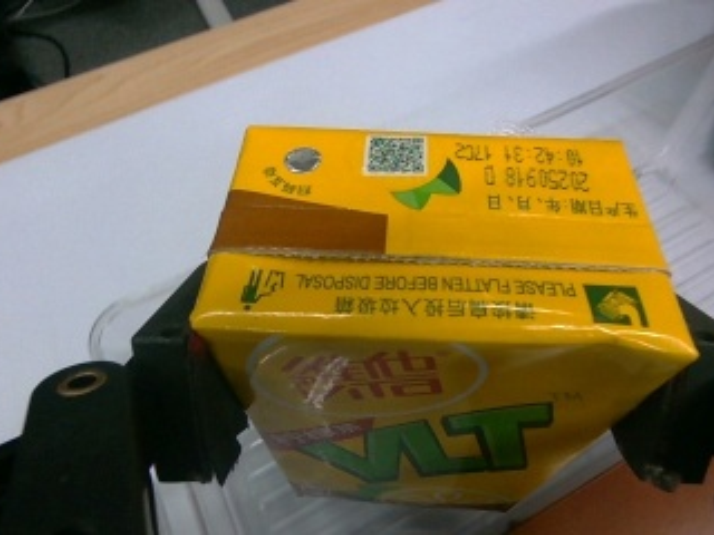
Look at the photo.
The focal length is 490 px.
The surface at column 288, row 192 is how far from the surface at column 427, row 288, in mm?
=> 28 millimeters
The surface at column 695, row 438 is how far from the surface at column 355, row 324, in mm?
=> 55 millimeters
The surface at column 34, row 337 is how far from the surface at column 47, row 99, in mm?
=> 205 millimeters
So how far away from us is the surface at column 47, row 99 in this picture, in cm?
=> 34.5 centimeters
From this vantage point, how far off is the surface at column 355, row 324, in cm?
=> 6.6 centimeters
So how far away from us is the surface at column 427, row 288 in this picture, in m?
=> 0.068 meters
